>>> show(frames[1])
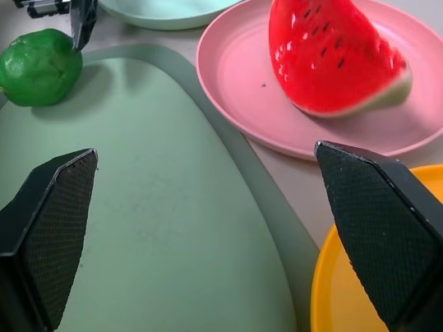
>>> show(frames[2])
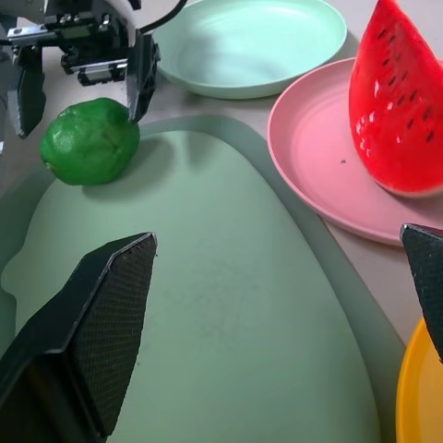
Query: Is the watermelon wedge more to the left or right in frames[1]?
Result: right
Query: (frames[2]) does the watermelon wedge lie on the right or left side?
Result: right
